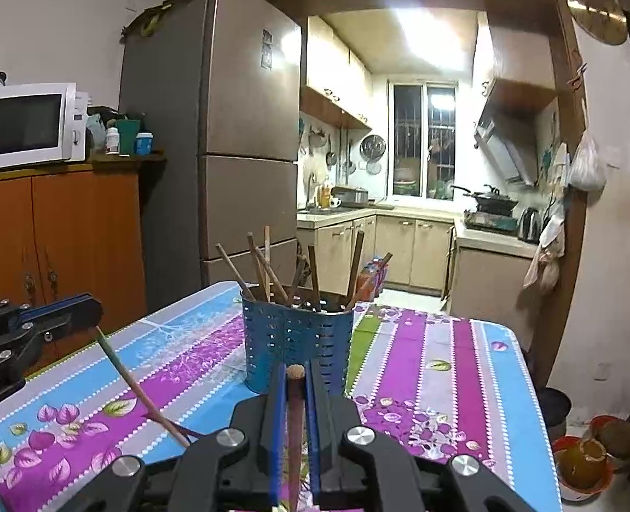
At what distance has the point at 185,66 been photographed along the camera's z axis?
0.99 metres

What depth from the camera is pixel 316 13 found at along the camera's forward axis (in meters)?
1.62

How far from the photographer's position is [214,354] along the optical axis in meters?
0.54

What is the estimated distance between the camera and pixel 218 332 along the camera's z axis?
624 millimetres

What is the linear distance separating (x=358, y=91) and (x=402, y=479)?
3.40 m

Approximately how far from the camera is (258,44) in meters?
1.10

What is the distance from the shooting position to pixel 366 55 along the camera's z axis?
2844 mm

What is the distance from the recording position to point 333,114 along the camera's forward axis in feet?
9.35

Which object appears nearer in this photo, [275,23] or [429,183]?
[275,23]

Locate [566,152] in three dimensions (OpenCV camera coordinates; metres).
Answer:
(1.154, -0.508, 1.169)

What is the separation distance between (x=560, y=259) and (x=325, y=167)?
2491 mm

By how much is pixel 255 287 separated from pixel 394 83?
3.69m

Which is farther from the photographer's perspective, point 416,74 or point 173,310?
point 416,74

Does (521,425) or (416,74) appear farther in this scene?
(416,74)

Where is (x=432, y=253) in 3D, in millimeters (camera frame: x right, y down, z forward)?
(1132, -43, 3105)

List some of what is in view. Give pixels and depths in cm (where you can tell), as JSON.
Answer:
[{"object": "orange cabinet", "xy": [32, 247], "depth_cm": 70.0}, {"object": "fridge", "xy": [234, 149], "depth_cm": 110.7}, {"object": "microwave", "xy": [21, 127]}]

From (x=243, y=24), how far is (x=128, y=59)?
0.59m

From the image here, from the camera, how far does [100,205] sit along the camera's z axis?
3.007ft
